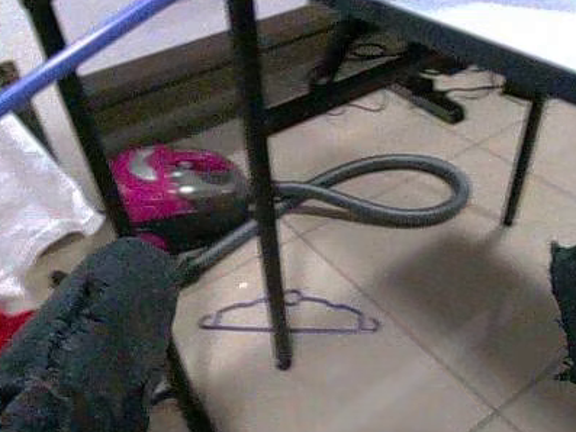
- Estimate the real-world distance between the pink vacuum cleaner at [182, 187] and point [86, 347]. Use inches.
= 49.1
- Estimate the real-world distance between point [106, 209] and point [491, 363]. Use inches.
= 27.4
- Estimate the real-world distance between point [395, 368] and point [276, 381]. Use inches.
= 8.3
- Estimate the real-world distance between point [12, 284] and point [330, 300]. Use inches.
= 28.8
- What is the depth value of point [106, 209]? Use inches.
= 28.4
- Could you estimate how far point [86, 347] is from the camera? Use inches.
= 2.7
- Looking at this photo, what's the depth of the pink vacuum cleaner at [182, 187]? Use inches.
= 51.1
